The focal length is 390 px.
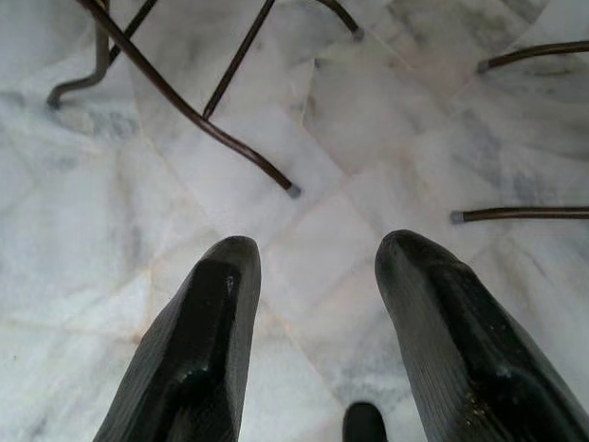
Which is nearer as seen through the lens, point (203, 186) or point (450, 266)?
point (450, 266)

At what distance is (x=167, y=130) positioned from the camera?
896 millimetres

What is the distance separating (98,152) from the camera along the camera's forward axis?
88.2cm

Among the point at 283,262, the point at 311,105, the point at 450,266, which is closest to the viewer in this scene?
the point at 450,266

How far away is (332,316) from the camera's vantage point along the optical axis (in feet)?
2.37

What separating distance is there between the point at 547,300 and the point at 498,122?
1.316 feet

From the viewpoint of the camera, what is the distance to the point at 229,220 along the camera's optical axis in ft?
2.65

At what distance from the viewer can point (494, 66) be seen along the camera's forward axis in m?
0.91

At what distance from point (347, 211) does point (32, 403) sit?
0.69 metres

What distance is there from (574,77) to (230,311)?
44.90 inches

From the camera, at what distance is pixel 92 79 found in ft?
2.53

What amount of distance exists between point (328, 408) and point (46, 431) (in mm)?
494

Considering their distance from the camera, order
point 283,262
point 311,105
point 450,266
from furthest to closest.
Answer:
point 311,105 → point 283,262 → point 450,266

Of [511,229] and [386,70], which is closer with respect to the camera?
[511,229]

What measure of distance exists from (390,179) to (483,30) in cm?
49.6

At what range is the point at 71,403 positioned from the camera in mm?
684

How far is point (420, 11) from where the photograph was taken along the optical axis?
3.297 ft

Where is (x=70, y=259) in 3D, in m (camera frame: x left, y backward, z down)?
(0.461, -0.791, 0.079)

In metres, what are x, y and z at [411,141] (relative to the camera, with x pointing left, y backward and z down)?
(-0.261, -0.866, -0.177)

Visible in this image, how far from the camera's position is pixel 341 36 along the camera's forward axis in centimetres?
98.2

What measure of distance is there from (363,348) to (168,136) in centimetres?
62.7

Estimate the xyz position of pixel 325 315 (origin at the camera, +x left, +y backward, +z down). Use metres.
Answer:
(-0.058, -0.722, 0.177)

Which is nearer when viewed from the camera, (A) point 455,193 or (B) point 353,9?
(A) point 455,193
